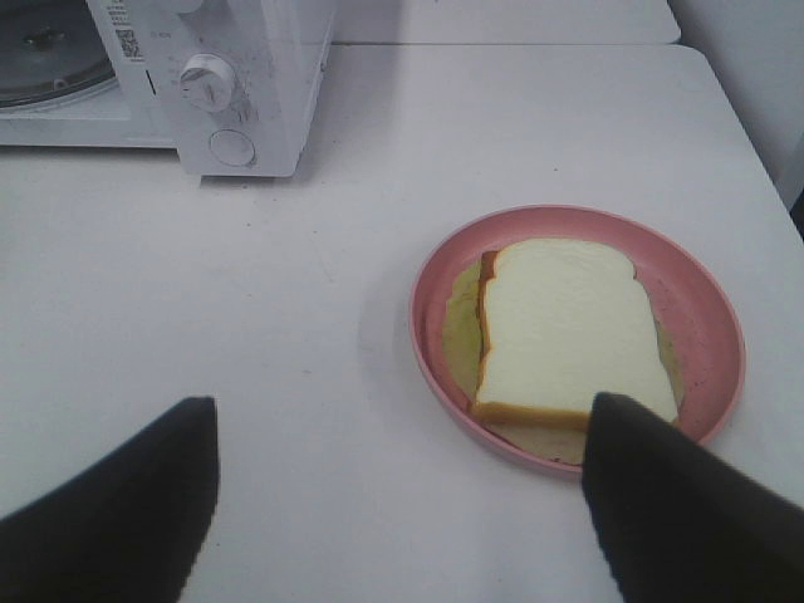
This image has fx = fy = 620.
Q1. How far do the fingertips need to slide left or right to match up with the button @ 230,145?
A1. 0.128 m left

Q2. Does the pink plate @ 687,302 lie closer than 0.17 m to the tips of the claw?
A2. no

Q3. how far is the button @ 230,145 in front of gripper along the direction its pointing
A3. approximately 0.407 m

